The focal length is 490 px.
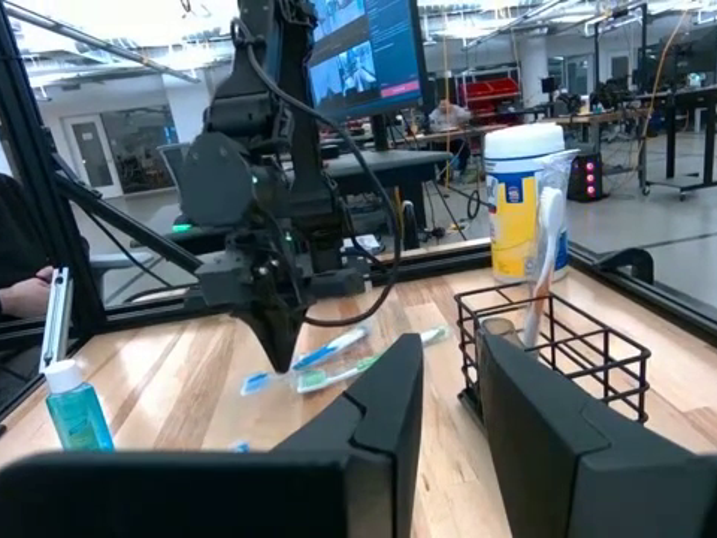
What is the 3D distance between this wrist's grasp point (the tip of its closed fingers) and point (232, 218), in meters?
0.327

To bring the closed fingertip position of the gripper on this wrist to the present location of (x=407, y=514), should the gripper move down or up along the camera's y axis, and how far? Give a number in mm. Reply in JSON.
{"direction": "down", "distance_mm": 21}

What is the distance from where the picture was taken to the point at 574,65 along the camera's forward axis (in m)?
4.982

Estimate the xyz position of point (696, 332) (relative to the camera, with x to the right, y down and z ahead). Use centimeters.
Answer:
(34.6, 6.5, 46.3)

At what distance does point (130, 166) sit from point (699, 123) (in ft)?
19.623

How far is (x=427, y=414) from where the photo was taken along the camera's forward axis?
1.387ft

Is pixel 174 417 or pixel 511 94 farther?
pixel 511 94

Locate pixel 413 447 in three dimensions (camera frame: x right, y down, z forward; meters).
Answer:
(0.009, 0.030, 0.080)

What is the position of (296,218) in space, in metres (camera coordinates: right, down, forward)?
(-0.088, -0.073, 0.719)

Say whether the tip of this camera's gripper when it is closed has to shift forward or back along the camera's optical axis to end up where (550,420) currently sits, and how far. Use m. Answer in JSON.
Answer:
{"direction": "back", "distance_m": 0.043}

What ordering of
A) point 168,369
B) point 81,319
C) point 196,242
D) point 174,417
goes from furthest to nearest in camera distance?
1. point 196,242
2. point 81,319
3. point 168,369
4. point 174,417

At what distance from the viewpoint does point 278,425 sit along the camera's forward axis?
44.9cm

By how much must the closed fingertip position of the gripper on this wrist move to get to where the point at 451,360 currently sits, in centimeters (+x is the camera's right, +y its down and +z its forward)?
(7.8, 7.8, 39.8)

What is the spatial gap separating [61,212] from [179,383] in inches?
12.93

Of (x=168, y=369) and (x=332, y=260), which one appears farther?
(x=332, y=260)

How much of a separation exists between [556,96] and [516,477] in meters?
5.636

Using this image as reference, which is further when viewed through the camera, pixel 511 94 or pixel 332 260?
pixel 511 94

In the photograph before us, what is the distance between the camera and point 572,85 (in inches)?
197.95

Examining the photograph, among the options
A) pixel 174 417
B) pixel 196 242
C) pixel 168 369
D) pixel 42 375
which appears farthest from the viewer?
pixel 196 242

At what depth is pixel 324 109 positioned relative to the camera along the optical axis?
4.596ft

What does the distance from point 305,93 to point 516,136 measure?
0.294 meters

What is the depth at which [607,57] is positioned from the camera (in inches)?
192.87

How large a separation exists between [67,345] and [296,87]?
48.7 cm

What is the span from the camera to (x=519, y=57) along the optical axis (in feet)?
16.641

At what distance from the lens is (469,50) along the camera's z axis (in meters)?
5.036

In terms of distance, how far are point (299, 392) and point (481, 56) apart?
17.492 feet

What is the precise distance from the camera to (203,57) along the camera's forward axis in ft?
16.020
